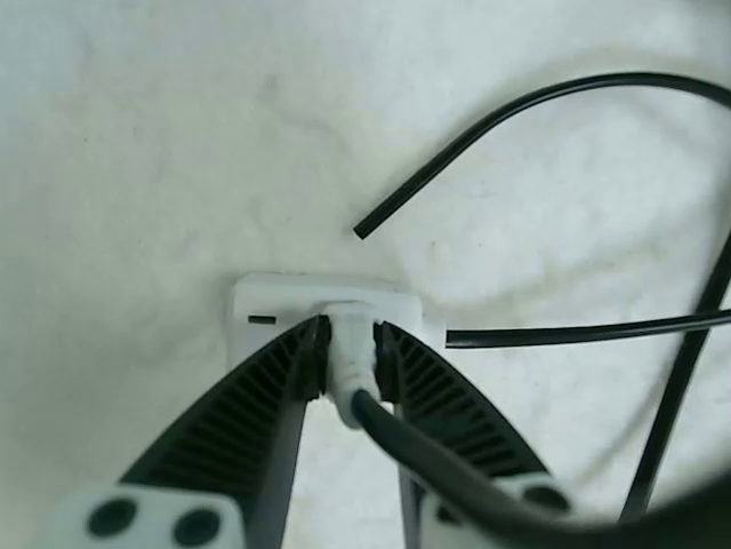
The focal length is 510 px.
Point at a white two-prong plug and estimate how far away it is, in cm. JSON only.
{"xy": [348, 364], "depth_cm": 12.1}
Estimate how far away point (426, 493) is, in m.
0.082
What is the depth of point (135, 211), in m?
0.151
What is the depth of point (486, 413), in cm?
10.0
